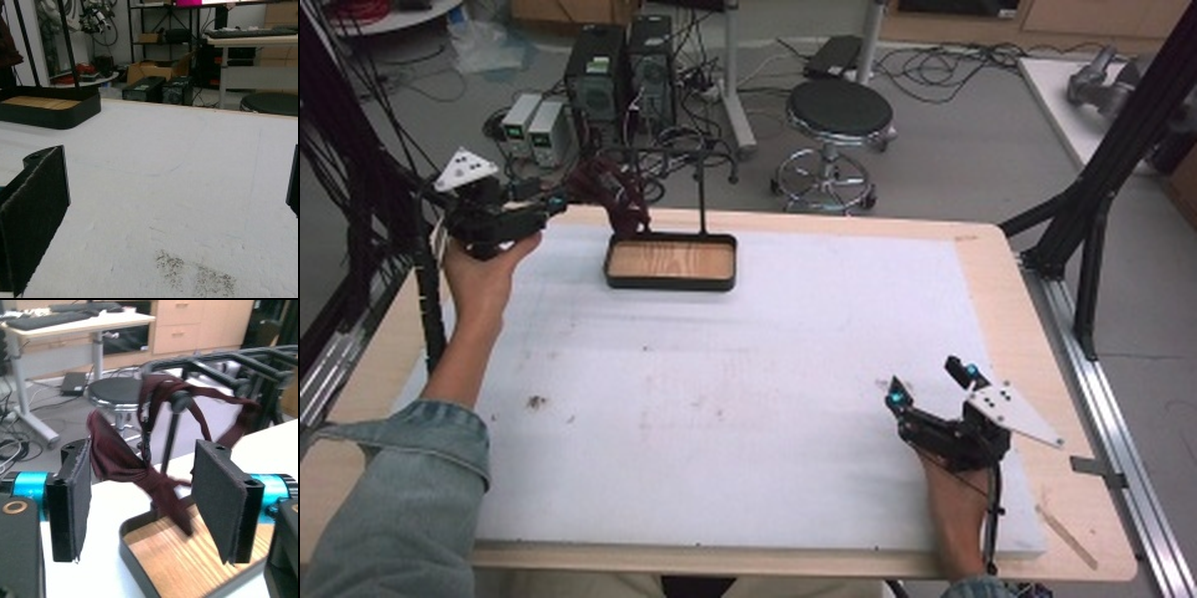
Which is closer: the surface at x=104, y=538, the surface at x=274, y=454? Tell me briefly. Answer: That's the surface at x=104, y=538.
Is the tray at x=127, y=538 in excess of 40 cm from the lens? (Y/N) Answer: N
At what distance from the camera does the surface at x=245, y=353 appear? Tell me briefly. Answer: Looks like 23.2 cm.
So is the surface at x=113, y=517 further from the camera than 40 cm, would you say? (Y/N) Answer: N
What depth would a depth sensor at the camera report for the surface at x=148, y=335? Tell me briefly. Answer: About 286.0 cm from the camera.
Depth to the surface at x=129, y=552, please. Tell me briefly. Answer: Estimated at 24.7 cm.
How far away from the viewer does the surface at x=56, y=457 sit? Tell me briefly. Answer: Maybe 144.7 cm.
